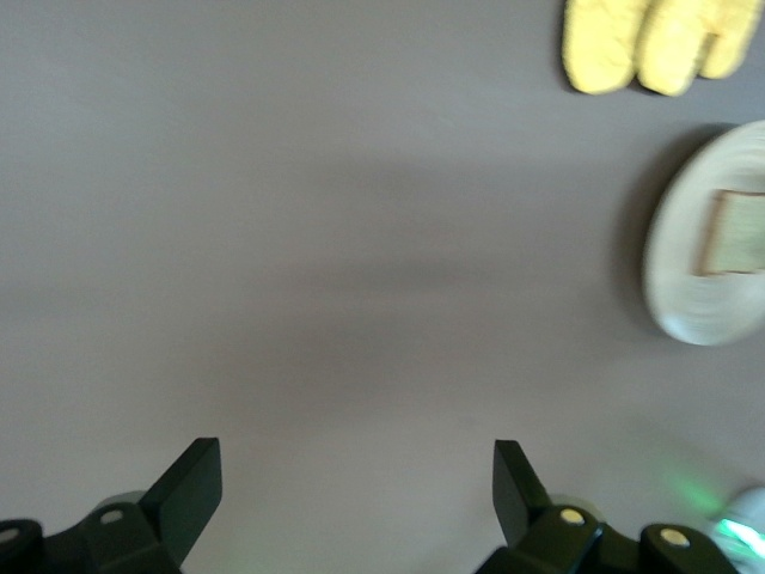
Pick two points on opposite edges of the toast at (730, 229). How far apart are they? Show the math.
Physical size ≈ 11.8 cm
Endpoints: (730, 190), (730, 272)
Size in pixels = 272 − 190 = 82 px
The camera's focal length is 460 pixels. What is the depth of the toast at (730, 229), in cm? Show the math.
Distance from the camera = focal length × physical size ÷ size in pixels = 460 × 11.8 ÷ 82 = 66.2 cm
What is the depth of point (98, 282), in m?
0.420
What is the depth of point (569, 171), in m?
0.540
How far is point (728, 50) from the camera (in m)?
0.534
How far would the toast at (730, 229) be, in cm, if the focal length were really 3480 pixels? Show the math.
Distance from the camera = focal length × physical size ÷ size in pixels = 3480 × 11.8 ÷ 82 = 500.8 cm
